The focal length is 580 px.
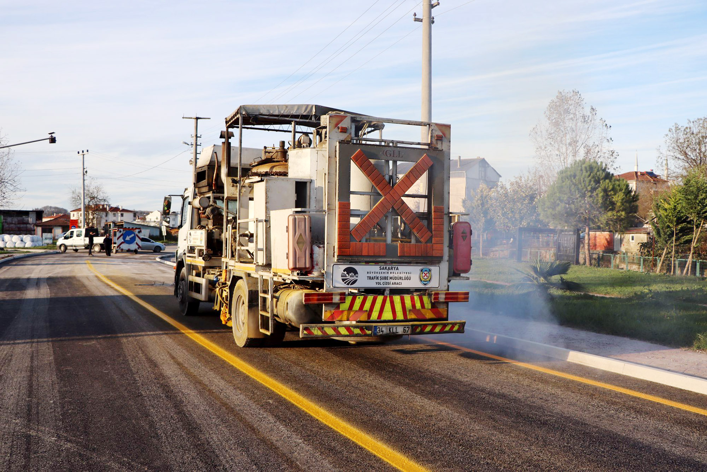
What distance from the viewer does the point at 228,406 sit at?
588cm

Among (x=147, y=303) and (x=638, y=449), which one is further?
(x=147, y=303)

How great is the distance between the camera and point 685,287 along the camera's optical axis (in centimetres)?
1920

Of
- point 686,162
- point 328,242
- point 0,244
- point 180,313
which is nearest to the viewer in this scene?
point 328,242

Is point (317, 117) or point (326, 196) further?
point (317, 117)

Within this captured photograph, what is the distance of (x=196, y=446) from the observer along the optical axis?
187 inches

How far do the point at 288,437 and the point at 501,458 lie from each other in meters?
1.75

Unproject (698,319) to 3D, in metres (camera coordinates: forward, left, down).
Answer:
(11.20, -6.61, 1.60)

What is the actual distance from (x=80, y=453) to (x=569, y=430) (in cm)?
416

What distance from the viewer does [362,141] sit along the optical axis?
27.9ft

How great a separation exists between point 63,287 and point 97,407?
1568 cm

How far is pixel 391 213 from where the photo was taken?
791 cm

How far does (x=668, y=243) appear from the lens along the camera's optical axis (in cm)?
2781

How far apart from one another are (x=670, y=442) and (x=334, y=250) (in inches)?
168

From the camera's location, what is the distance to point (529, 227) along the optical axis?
35.9 metres

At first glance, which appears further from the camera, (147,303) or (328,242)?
(147,303)

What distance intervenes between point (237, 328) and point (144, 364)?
1879 mm

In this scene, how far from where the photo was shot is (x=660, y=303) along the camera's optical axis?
1402 cm

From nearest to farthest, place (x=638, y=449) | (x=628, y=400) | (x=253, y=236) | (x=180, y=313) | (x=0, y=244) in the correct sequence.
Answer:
1. (x=638, y=449)
2. (x=628, y=400)
3. (x=253, y=236)
4. (x=180, y=313)
5. (x=0, y=244)

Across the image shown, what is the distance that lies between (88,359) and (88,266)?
1015 inches

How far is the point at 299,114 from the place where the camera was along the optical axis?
10594 millimetres

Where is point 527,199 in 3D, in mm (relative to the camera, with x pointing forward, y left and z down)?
(60000, -17899, -3798)

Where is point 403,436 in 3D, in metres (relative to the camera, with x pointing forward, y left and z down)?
(5.01, -0.43, 1.72)
